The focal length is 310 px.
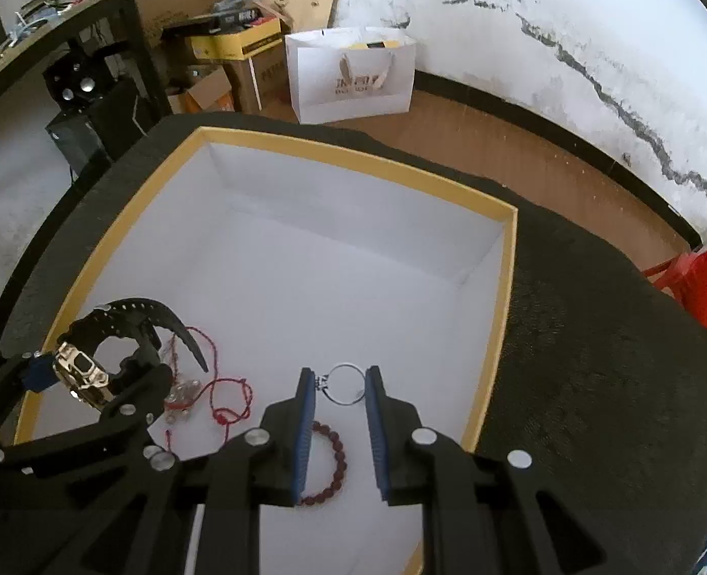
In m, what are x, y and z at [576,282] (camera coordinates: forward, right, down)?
(0.278, 0.244, -0.009)

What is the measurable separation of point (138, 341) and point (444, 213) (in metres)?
0.199

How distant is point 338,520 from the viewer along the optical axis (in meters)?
0.178

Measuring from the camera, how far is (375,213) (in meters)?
0.229

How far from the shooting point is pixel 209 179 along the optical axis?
24.0cm

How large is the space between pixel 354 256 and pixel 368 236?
2.6 cm

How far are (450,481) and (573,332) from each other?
0.275 meters

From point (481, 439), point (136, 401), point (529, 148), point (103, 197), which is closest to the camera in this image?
point (136, 401)

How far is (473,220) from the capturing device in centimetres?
19.2

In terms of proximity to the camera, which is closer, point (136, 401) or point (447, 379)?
point (136, 401)

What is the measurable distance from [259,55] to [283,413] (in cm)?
126.9

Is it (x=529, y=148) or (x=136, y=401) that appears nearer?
(x=136, y=401)

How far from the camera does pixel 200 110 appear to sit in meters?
0.843

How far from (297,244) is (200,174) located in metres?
0.108

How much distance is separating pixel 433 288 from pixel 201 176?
0.721 feet

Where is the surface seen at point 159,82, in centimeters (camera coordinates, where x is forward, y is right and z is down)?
(59.2, -52.1, -57.3)

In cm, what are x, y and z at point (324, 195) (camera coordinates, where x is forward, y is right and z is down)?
(23.2, -2.2, -7.1)

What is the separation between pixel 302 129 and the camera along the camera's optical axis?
0.374 metres

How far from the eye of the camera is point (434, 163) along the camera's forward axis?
0.355 metres

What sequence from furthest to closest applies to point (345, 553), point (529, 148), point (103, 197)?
point (529, 148)
point (103, 197)
point (345, 553)

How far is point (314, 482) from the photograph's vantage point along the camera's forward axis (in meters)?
0.191

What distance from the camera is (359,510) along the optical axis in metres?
0.182
